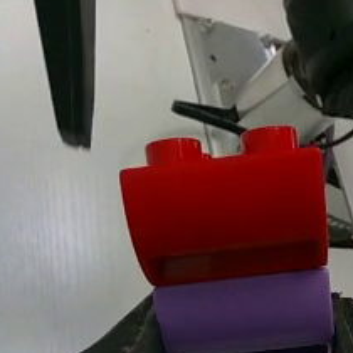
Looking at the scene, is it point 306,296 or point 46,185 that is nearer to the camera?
point 306,296

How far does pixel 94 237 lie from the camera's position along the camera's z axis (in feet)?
1.364

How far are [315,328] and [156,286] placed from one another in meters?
0.030

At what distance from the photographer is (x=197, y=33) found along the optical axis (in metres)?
0.551

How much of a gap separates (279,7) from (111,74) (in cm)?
21.8

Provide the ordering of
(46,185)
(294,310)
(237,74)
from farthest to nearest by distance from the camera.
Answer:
(237,74), (46,185), (294,310)

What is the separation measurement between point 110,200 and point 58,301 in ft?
0.259

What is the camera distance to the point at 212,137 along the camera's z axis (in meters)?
0.507

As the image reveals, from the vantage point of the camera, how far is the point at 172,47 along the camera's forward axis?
0.535 meters

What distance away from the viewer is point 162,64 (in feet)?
1.708

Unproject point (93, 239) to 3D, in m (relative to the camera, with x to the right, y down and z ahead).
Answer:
(-0.050, 0.039, 0.415)

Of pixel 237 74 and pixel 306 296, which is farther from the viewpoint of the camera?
pixel 237 74

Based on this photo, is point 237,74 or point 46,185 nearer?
point 46,185

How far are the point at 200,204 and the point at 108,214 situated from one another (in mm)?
328

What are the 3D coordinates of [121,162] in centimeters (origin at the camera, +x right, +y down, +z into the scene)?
(-3.5, -0.9, 45.5)

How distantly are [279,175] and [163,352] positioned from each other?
0.044m

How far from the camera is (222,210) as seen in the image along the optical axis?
0.345ft

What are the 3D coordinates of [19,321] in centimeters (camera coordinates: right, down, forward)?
(-8.3, 7.9, 36.8)

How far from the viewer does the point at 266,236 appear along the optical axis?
0.106 meters

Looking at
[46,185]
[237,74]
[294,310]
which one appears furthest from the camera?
[237,74]

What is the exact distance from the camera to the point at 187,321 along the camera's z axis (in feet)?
0.389

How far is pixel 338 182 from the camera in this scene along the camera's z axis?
551mm
